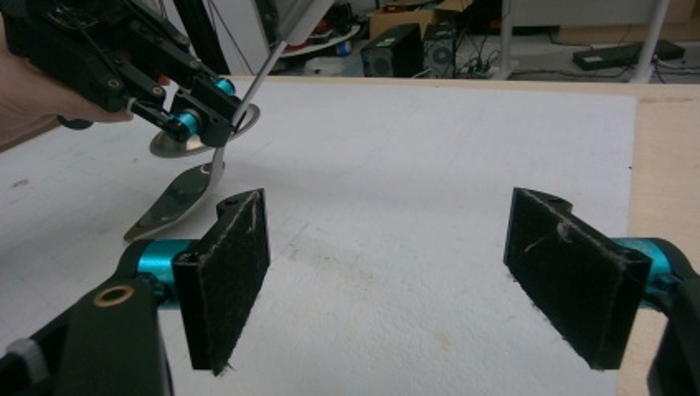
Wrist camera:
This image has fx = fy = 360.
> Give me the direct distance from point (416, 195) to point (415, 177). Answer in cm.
Around 2.4 cm
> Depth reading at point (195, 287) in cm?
Around 6.6 cm
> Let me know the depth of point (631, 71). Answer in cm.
Around 169.1 cm
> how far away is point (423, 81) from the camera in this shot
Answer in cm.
Around 48.6 cm
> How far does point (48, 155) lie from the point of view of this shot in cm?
Around 51.4 cm
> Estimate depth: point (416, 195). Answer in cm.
Around 27.8 cm
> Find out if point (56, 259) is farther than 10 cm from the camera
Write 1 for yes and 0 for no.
1
